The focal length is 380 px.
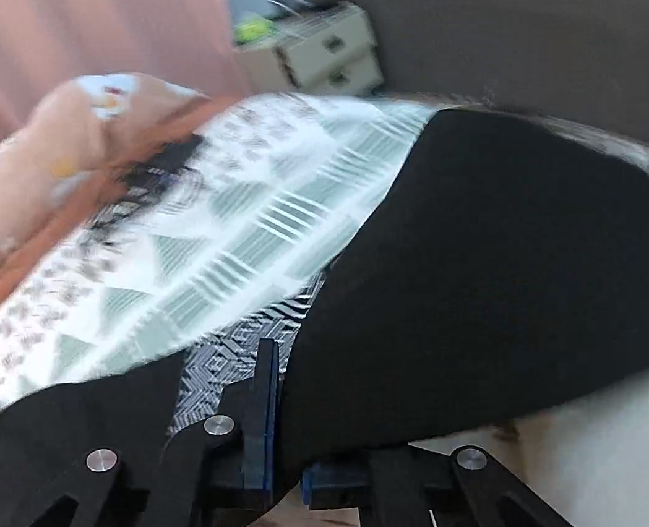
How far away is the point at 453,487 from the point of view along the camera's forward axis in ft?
0.213

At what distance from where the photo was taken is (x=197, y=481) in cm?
6.0

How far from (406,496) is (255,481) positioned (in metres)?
0.030

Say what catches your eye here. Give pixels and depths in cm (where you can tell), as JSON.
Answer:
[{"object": "black shirt", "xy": [507, 282]}, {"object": "small white cabinet", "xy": [328, 53], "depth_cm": 118.9}]

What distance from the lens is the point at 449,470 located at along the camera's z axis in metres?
0.070

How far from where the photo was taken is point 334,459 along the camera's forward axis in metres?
0.078

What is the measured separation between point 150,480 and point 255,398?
0.037 m

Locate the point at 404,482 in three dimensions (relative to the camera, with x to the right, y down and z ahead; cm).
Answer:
(1.7, 4.3, 6.5)

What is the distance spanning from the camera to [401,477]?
67 millimetres

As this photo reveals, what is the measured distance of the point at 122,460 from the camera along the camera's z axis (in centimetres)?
6.4

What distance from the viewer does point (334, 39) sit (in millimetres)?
1181

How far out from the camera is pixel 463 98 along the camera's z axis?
50.33 inches

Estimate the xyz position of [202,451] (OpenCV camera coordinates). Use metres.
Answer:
(-0.025, 0.040, 0.070)

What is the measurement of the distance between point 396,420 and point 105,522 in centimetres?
6.7

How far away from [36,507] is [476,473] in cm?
8.6
